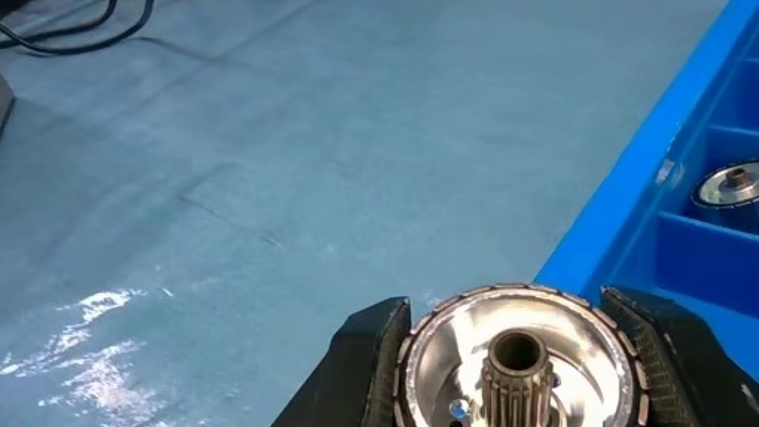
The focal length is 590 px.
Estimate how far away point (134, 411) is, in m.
0.248
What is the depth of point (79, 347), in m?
0.281
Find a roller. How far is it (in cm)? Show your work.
Pixel: (520, 420)
Edge pixels: (396, 423), (645, 423)
Size in the image = 645 - 396 = 249 px
Real size ≈ 3.3 cm
Depth = focal length × real size / size in the image = 590 × 3.3 / 249 = 7.8 cm
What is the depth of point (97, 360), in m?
0.273
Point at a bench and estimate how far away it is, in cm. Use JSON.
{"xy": [273, 200], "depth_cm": 34.6}
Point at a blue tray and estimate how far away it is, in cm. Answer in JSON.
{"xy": [747, 258], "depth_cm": 19.2}
